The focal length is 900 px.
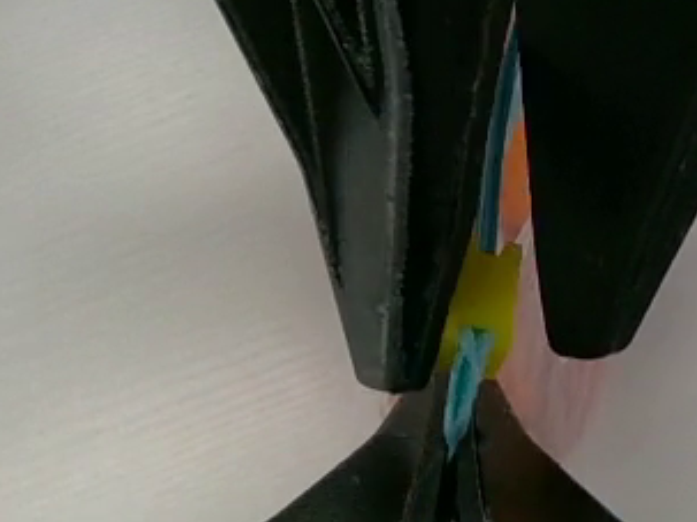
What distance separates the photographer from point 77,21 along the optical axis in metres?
0.351

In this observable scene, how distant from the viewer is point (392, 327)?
99 millimetres

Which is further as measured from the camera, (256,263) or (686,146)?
(256,263)

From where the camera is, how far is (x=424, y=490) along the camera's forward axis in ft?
0.302

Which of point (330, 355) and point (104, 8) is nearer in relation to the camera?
point (330, 355)

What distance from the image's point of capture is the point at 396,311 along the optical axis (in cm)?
9.7

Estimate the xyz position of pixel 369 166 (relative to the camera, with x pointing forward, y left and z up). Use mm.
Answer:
(93, -2, 10)

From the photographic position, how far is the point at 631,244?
0.102 metres

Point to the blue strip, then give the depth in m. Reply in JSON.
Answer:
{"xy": [463, 371], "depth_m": 0.129}

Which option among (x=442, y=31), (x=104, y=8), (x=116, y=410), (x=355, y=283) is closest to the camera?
(x=442, y=31)

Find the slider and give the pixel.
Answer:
(484, 295)

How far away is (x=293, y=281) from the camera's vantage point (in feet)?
1.079

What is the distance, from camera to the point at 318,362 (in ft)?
1.058

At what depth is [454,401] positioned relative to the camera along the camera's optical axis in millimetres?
121

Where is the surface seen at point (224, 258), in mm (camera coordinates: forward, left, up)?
(331, 43, 1)

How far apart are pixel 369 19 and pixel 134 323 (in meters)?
0.257

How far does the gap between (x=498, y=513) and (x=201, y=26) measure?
29.7 cm

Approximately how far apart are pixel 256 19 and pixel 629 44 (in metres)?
0.044

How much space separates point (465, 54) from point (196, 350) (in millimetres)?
257
